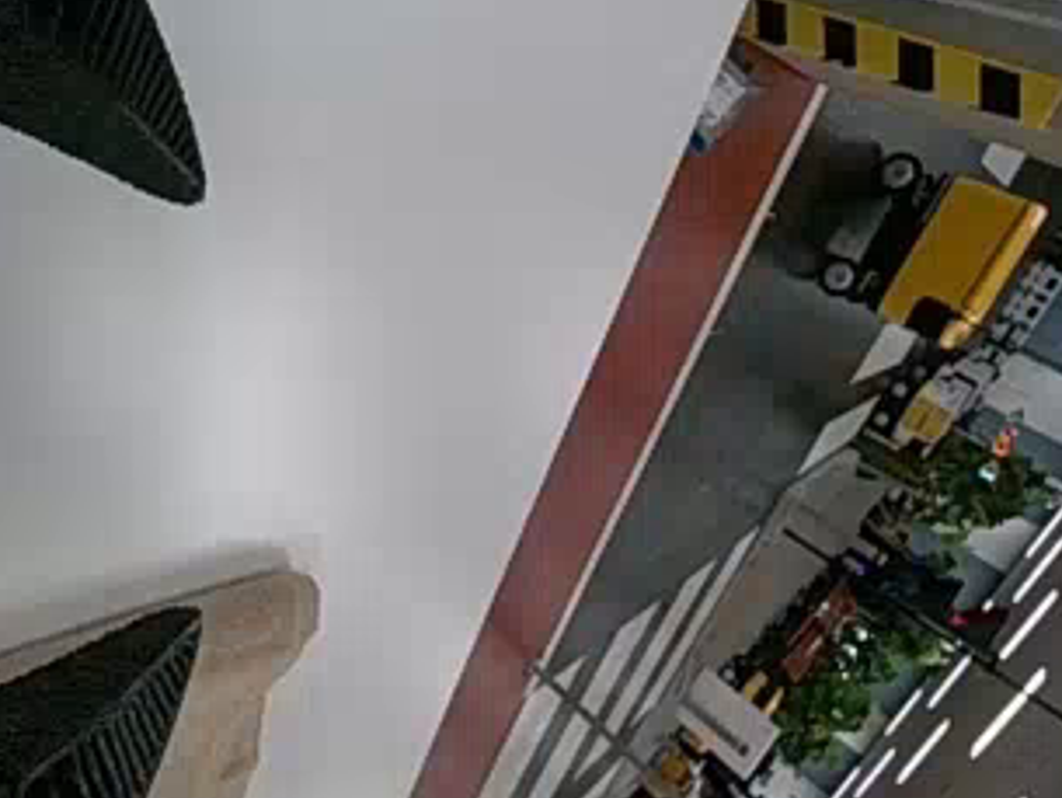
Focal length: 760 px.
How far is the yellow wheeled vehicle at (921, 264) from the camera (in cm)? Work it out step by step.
True span ≈ 70.4 cm
Edge pixels: (893, 323), (963, 178)
Apparent span = √((963 − 893)² + (323 − 178)²) = 161 px
Distance from the camera = focal length × true span ÷ apparent span = 760 × 70.4 ÷ 161 = 332.3 cm
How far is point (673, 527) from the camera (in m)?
4.130
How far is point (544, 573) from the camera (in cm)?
312.8
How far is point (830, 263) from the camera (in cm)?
378.8
